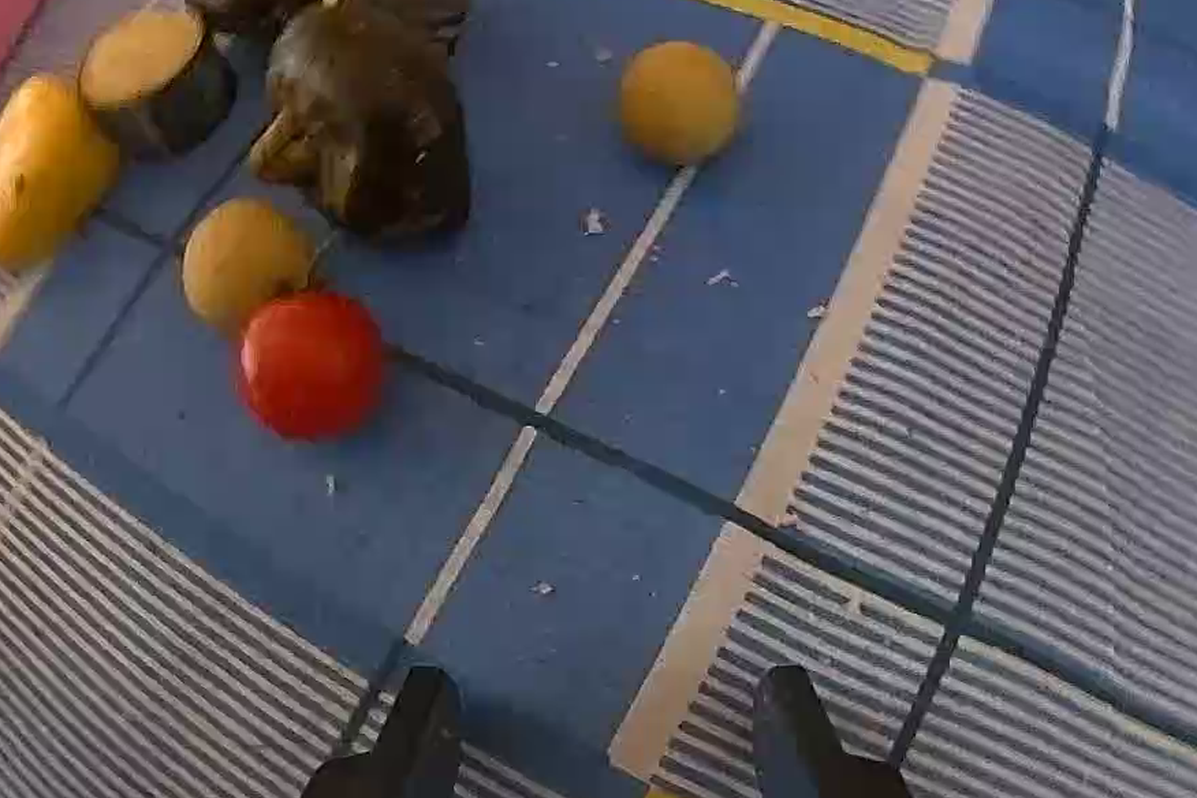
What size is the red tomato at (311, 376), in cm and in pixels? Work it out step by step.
Actual size ≈ 2.5 cm
Edge pixels: (311, 291), (311, 439)
Size in the image = 439 - 291 = 148 px
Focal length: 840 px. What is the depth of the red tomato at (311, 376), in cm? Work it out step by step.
Depth = focal length · actual size / size in the image = 840 · 2.5 / 148 = 14.2 cm
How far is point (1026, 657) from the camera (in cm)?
12.2
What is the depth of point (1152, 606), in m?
0.12
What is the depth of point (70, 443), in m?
0.15
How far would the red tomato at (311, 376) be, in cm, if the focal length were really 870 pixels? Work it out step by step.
Depth = focal length · actual size / size in the image = 870 · 2.5 / 148 = 14.7 cm
